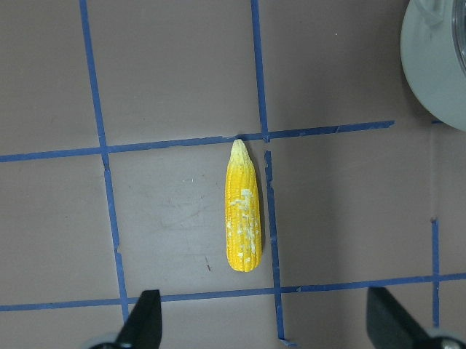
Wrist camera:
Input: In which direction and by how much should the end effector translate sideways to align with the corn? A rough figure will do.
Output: I'd say 5 millimetres to the left.
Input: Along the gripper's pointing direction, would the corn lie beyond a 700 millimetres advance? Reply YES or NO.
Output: NO.
